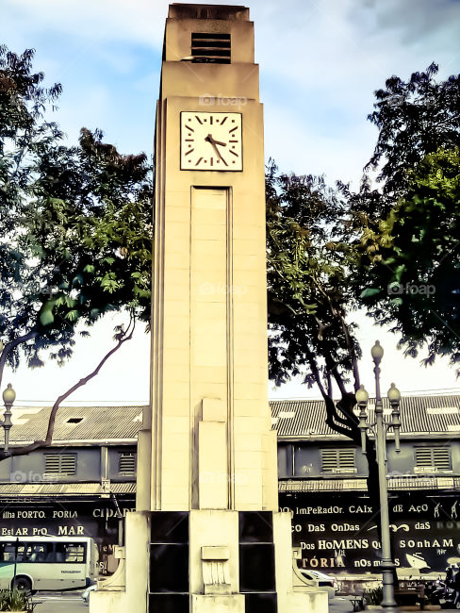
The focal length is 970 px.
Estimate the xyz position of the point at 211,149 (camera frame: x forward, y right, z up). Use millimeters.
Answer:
(24392, -465, 3978)

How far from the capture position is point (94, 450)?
50623 mm

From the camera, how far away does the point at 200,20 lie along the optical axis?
2544 centimetres

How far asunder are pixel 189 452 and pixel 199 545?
220 centimetres

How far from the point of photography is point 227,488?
2269 cm

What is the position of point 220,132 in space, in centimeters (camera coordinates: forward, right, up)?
(2452, -25, 443)

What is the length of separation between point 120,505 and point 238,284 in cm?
2768

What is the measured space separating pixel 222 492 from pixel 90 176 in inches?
531

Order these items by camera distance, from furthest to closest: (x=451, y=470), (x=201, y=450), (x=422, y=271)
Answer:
(x=451, y=470)
(x=422, y=271)
(x=201, y=450)

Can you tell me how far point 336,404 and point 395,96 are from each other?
1076cm

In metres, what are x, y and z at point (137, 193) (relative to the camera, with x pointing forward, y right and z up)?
(32.49, -3.13, 3.80)

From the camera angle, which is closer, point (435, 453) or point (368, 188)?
point (368, 188)

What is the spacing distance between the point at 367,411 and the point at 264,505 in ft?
25.2

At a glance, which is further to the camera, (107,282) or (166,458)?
(107,282)

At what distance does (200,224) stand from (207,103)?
3213mm

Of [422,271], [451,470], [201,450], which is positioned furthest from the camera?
[451,470]

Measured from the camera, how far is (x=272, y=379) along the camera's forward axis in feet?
109

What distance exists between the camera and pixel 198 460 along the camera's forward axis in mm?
22343

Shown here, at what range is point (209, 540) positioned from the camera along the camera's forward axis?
2170 centimetres

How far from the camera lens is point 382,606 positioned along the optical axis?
25245mm

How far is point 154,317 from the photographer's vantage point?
78.1 ft

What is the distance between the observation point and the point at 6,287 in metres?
31.6
